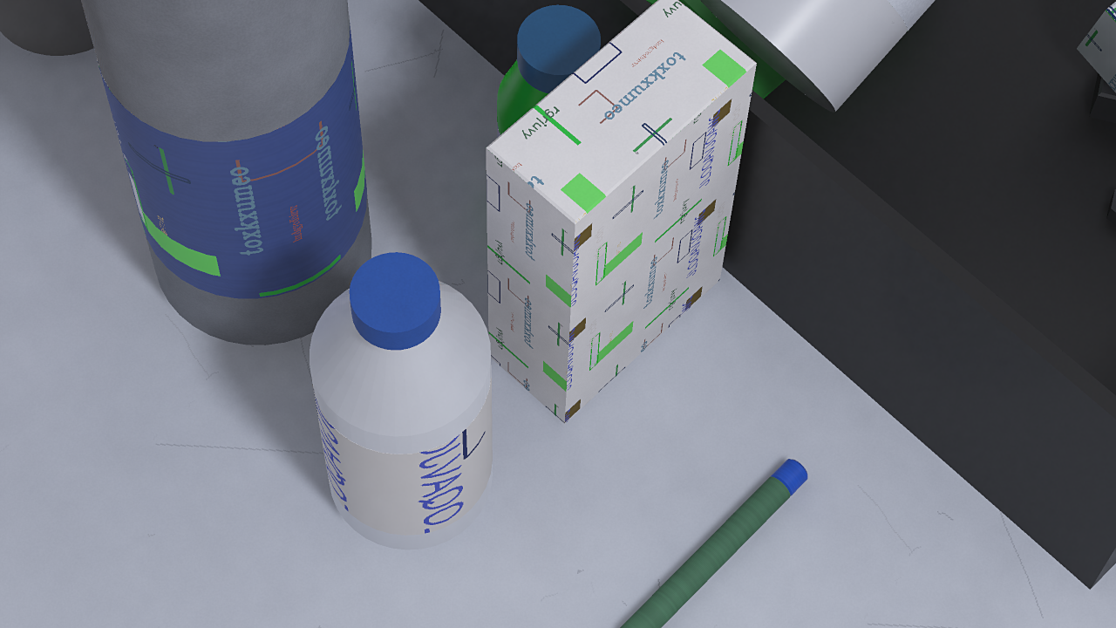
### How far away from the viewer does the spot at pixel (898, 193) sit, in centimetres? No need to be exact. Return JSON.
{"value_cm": 99}

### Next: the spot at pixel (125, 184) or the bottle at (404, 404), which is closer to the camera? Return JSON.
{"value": "bottle at (404, 404)"}

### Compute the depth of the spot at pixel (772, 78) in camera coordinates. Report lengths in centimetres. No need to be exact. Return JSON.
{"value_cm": 96}

